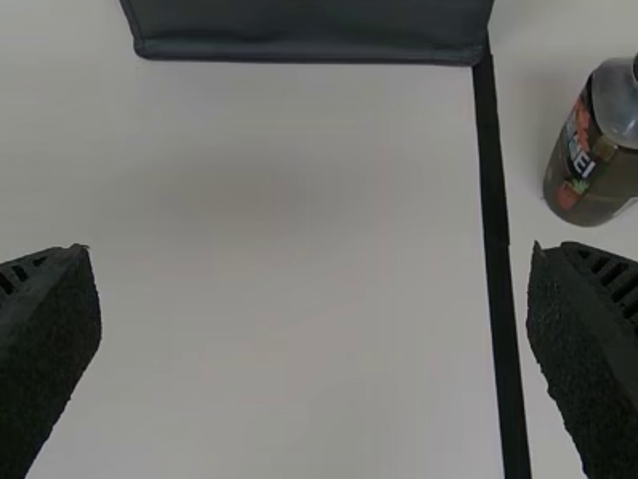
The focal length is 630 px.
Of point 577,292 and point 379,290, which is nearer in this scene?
point 577,292

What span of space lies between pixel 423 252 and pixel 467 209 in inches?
2.00

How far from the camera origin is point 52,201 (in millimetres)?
499

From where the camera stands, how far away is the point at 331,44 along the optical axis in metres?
0.528

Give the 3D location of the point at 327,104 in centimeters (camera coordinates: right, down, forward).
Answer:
(0.8, -11.3, 52.5)

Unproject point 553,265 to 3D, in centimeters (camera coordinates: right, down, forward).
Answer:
(3.8, 0.4, 10.0)

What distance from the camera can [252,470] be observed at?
0.413 meters

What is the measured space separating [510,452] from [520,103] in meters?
0.281

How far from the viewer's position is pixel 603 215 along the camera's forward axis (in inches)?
17.55

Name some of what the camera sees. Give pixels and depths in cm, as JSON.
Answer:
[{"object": "dark bottle", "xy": [622, 135], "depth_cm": 36.2}]

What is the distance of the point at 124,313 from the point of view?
18.10 inches

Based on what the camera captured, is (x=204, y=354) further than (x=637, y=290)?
Yes

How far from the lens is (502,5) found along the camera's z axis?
1.846 feet

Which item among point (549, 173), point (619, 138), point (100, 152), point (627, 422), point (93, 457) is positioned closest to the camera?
point (627, 422)

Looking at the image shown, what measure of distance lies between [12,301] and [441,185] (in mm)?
423

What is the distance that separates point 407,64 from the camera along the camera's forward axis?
0.538 meters

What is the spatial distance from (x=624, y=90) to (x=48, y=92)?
44.9cm

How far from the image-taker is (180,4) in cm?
49.7
